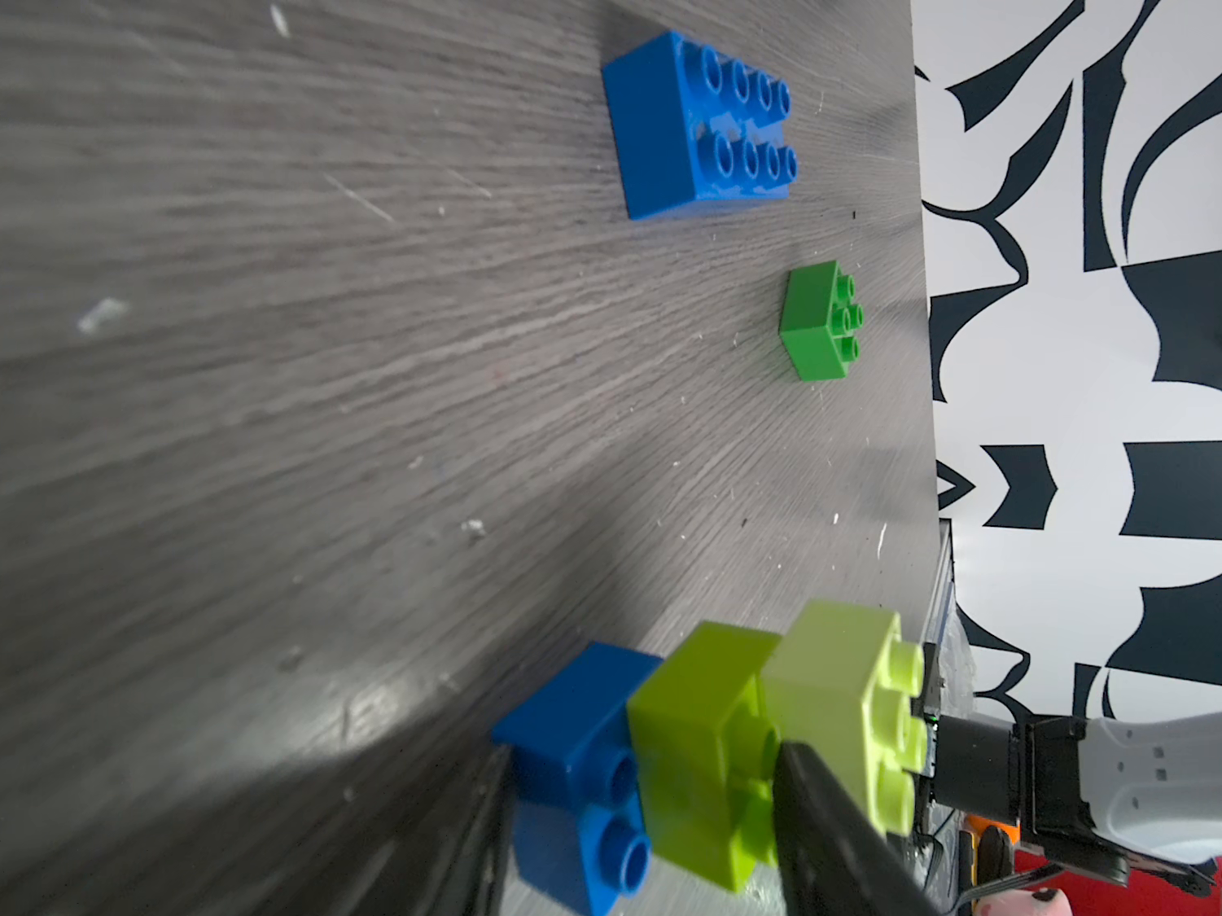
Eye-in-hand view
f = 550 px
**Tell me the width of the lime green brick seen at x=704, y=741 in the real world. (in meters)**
It's about 0.022 meters across.

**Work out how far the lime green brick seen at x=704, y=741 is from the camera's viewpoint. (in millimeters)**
Depth: 83 millimeters.

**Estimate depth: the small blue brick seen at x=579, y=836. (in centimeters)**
8.1 centimeters from the camera.

